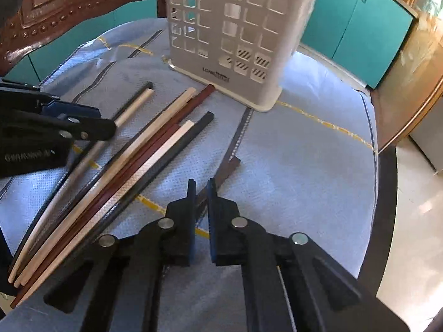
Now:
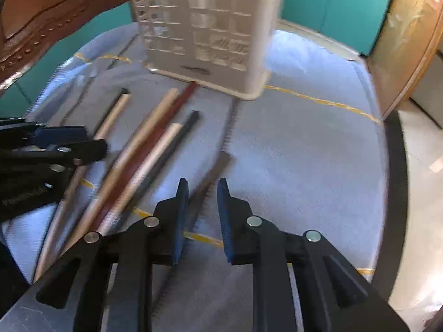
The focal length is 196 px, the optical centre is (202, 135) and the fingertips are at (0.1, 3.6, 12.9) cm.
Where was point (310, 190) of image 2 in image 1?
[308, 204]
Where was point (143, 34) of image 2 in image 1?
[171, 30]
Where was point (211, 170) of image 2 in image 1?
[219, 173]
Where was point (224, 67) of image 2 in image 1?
[243, 76]
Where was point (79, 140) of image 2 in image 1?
[90, 116]
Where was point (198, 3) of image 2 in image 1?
[231, 13]
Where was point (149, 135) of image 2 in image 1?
[162, 128]
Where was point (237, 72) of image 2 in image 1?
[254, 83]
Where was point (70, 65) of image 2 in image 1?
[92, 47]
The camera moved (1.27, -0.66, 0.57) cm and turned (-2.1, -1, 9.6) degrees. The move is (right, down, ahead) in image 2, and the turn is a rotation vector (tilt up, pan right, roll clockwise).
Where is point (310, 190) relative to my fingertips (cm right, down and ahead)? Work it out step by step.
Same point in image 1: (308, 204)
Lens distortion: too large to triangulate
Estimated depth ~ 13.0 cm
Right of the camera ~ 8.2 cm
Down from the camera ~ 4.2 cm
Offset = (right, down, depth) - fingertips = (8.2, 4.2, 13.0) - (0.1, 3.6, 12.9) = (8.1, 0.6, 0.1) cm
Would closing now pinch that exact spot? no
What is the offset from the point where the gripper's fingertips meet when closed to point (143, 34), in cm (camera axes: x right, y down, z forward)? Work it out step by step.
Same point in image 1: (171, 30)
Lens distortion: too large to triangulate
Estimated depth ~ 18.2 cm
Right of the camera ~ -6.3 cm
Down from the camera ~ -10.8 cm
Offset = (right, down, depth) - fingertips = (-6.3, -10.8, 18.2) - (0.1, 3.6, 12.9) = (-6.4, -14.4, 5.3) cm
Would closing now pinch that exact spot? no
